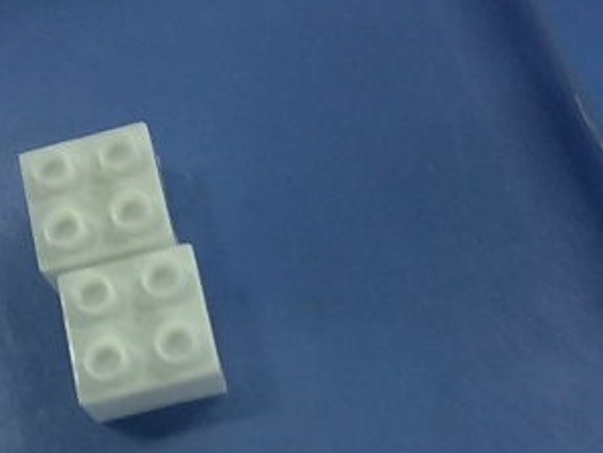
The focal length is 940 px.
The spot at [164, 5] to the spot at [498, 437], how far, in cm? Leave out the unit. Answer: 14.7
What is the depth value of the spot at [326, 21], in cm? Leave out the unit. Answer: 26.3
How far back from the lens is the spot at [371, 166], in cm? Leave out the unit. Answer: 24.4
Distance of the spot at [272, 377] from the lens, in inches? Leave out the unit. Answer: 8.7
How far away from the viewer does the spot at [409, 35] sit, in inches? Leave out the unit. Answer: 10.2
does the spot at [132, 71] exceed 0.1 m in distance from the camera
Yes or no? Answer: yes
